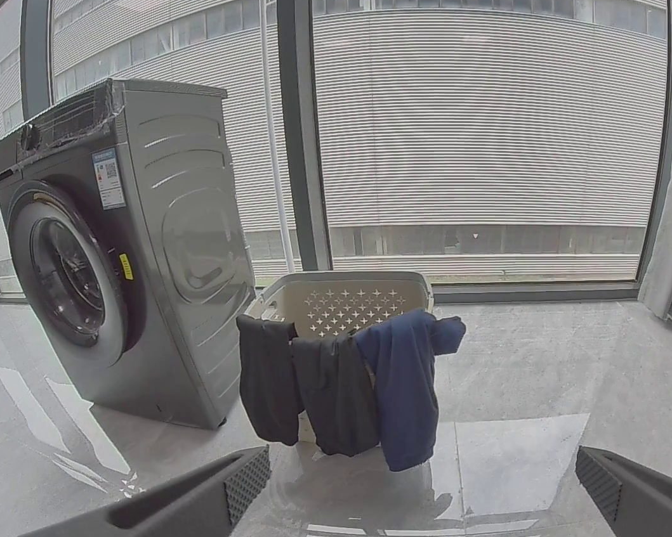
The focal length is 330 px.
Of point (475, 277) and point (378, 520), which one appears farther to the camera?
point (475, 277)

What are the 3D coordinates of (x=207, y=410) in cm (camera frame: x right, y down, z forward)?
(-33.6, 35.0, 79.6)

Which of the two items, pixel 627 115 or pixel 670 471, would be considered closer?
pixel 670 471

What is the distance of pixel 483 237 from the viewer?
124.5 centimetres

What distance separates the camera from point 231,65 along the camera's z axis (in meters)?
1.18

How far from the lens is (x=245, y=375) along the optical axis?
25.42 inches

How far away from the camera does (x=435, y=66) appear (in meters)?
1.05

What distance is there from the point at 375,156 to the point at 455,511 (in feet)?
3.77

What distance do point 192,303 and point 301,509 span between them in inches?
20.16

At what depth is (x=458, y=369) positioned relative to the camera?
91.6 centimetres

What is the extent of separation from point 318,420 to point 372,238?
870 millimetres

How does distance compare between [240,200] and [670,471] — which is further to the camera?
[240,200]

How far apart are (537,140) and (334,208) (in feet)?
2.74

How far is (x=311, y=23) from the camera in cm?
107.3

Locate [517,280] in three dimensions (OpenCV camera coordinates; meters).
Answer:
(0.772, 0.047, 1.278)

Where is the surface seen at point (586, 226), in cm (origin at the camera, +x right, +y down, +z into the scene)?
(102.3, -19.3, 111.5)

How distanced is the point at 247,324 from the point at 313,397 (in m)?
0.18

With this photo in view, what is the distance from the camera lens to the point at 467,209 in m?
1.22

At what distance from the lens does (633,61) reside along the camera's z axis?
0.82 m

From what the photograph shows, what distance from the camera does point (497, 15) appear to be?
0.91 meters

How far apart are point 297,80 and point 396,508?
1.22 metres
